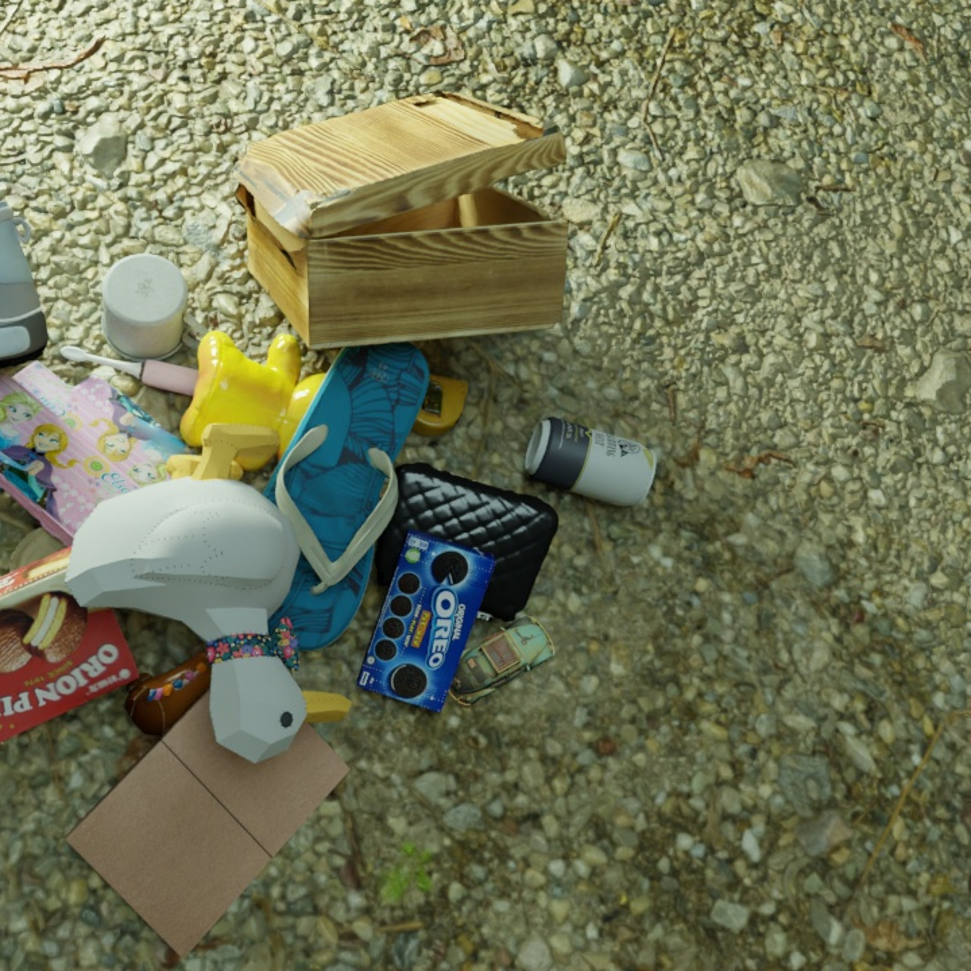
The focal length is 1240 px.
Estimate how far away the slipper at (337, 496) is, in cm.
108.0
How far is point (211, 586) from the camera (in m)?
0.93
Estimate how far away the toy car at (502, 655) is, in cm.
112.6
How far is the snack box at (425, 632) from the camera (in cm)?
109.6
